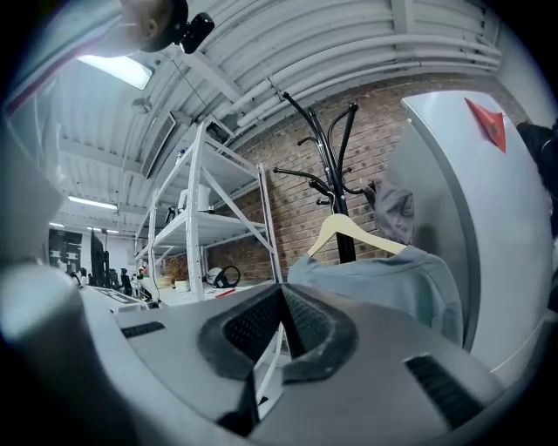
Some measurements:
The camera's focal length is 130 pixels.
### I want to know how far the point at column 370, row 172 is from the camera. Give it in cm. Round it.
That's 78 cm.

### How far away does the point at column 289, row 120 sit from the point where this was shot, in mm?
Depth: 1174 mm.

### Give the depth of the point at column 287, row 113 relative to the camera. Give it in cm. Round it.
The camera is 119 cm from the point at column 287, row 113.

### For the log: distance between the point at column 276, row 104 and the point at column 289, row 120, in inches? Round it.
I get 9 in.

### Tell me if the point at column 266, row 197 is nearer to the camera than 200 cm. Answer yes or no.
Yes

